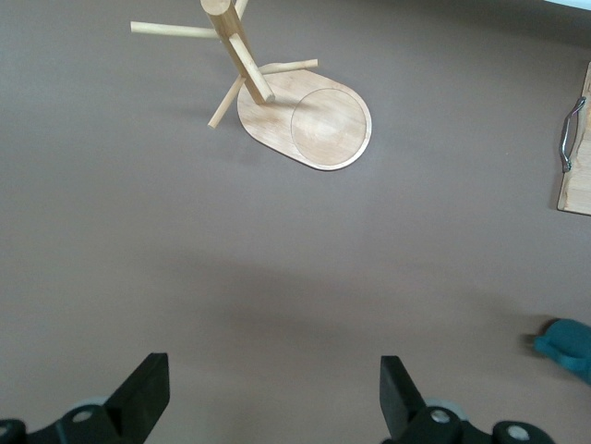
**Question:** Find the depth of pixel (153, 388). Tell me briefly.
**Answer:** Depth: 13.5 cm.

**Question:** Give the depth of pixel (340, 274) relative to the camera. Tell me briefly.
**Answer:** 59.1 cm or so.

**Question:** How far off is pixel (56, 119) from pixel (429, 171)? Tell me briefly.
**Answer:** Around 61.1 cm.

